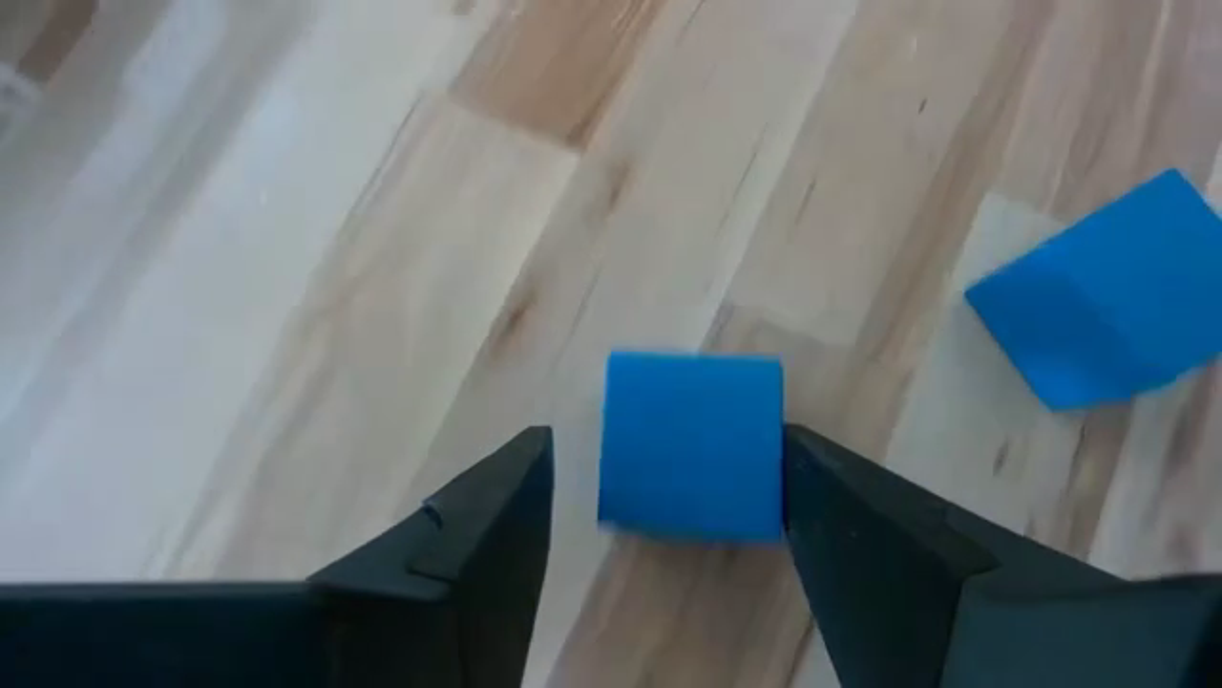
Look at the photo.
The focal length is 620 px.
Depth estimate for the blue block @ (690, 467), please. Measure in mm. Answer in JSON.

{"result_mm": 102}

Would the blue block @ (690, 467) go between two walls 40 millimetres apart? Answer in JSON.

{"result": true}

